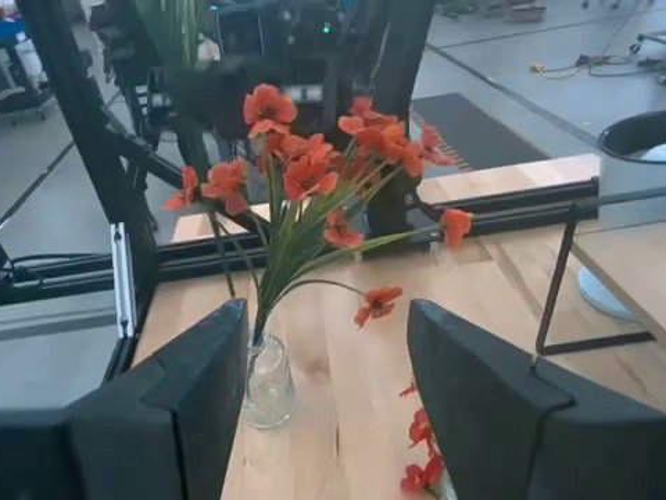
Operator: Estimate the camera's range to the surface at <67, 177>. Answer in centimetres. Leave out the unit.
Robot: 301.5
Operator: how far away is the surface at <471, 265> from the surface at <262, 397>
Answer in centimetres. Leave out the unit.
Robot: 33.5
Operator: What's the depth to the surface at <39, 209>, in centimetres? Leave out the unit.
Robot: 263.1
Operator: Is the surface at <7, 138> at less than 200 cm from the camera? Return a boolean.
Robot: False
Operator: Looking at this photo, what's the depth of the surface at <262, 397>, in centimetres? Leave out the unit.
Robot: 40.8
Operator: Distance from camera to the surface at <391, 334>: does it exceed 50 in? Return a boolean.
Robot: False
